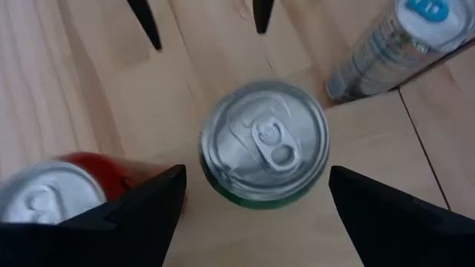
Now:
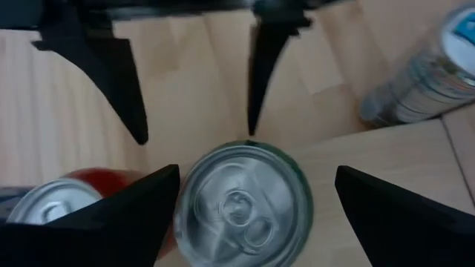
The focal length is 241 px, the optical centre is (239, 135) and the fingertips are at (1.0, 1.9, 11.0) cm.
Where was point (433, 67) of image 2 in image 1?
[392, 37]
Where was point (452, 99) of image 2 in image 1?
[408, 67]
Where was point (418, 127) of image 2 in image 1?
[381, 100]
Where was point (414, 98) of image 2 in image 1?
[377, 69]
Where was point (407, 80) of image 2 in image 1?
[370, 53]
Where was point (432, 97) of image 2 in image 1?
[392, 67]
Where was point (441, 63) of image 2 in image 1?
[398, 33]
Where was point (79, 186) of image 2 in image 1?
[73, 170]
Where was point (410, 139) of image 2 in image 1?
[374, 110]
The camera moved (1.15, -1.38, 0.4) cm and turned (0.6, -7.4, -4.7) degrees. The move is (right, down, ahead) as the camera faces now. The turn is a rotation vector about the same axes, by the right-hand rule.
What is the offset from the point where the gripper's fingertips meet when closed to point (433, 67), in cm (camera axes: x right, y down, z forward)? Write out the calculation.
Same point in image 1: (392, 37)
Lens distortion: small
With the camera's turn undone = (392, 37) rotated by (-0.6, 7.4, 4.7) degrees = (448, 46)
Parallax in y = 46 - 67 = -21 px
Pixels from centre = 46 - 135 = -89 px
Depth = (focal length · move down - pixels from centre · move ahead) / parallax = (241 · (-1.38) - (-89) · 0.4) / (-21) = (-332.58 - (-35.6)) / (-21) = -296.98 / (-21) = 14.1 cm
Right of the camera ≈ 11.5 cm
Down from the camera ≈ -4.1 cm
From the fingertips = (right, down, depth) - fingertips = (11.5, -4.1, 14.1) - (1.0, 1.9, 11.0) = (10.5, -6.0, 3.1) cm
Between the fingers? no
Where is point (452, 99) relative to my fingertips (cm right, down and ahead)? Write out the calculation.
Same point in image 1: (408, 67)
Lens distortion: small
With the camera's turn undone = (408, 67) rotated by (-0.6, 7.4, 4.7) degrees = (465, 79)
Parallax in y = 79 - 99 = -20 px
Pixels from centre = 79 - 135 = -56 px
Depth = (focal length · move down - pixels from centre · move ahead) / parallax = (241 · (-1.38) - (-56) · 0.4) / (-20) = (-332.58 - (-22.4)) / (-20) = -310.18 / (-20) = 15.5 cm
Right of the camera ≈ 13.9 cm
Down from the camera ≈ -2.4 cm
From the fingertips = (right, down, depth) - fingertips = (13.9, -2.4, 15.5) - (1.0, 1.9, 11.0) = (12.9, -4.3, 4.5) cm
Between the fingers? no
